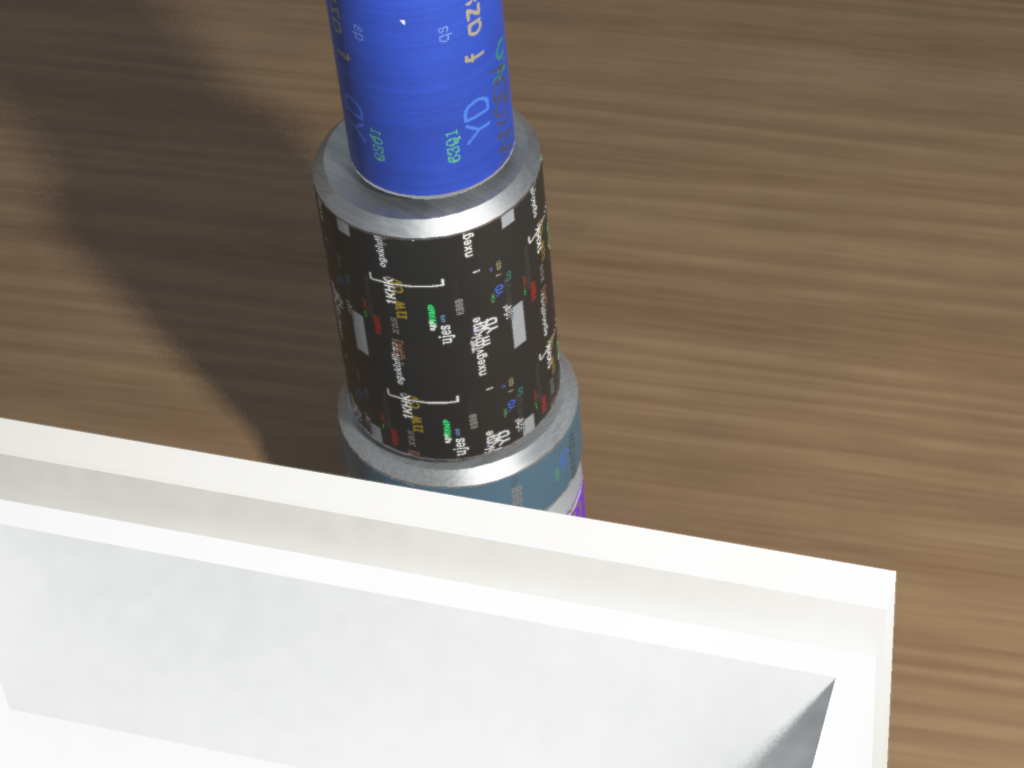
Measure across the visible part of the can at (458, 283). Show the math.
Real size ≈ 7.3 cm
Opposite edges: (332, 295), (551, 276)
Size in the image = √((551 - 332)² + (295 - 276)²) = 220 px
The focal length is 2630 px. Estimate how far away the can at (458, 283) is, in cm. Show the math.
Depth = focal length · real size / size in the image = 2630 · 7.3 / 220 = 87.3 cm
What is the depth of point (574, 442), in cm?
92.2
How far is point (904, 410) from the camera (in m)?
0.996
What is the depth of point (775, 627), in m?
0.639
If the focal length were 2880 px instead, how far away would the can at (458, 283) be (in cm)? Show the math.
Depth = focal length · real size / size in the image = 2880 · 7.3 / 220 = 95.6 cm
